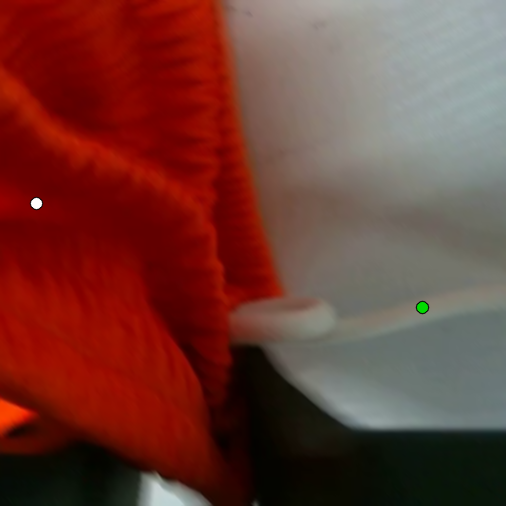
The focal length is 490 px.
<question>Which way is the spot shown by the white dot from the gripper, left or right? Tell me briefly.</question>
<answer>From what I can see, left.</answer>
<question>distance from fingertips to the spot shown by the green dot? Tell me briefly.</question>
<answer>About 2.5 inches straight-line.</answer>
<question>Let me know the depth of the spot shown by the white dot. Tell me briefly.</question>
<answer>It's roughly 3.6 inches from the lens.</answer>
